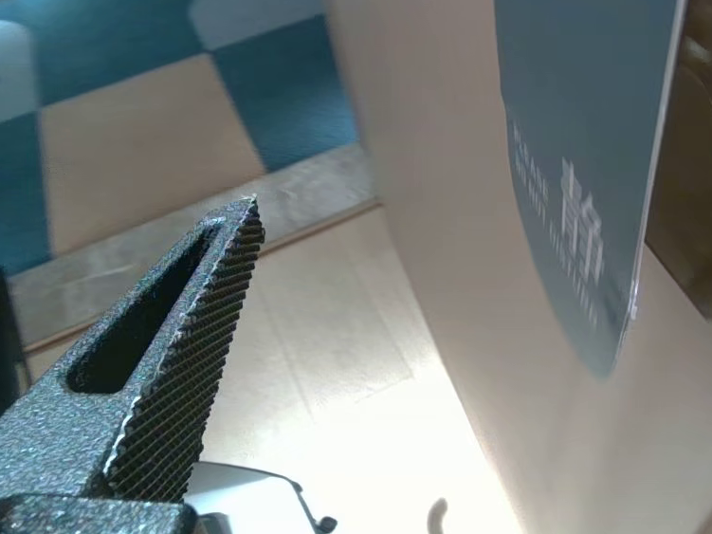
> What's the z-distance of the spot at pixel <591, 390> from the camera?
I'd estimate 35.8 centimeters.
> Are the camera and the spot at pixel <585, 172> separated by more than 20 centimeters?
no
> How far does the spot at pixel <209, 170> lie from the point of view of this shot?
The spot at pixel <209, 170> sits about 164.9 centimeters away.
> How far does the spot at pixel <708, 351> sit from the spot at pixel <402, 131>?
The distance is about 57.9 centimeters.
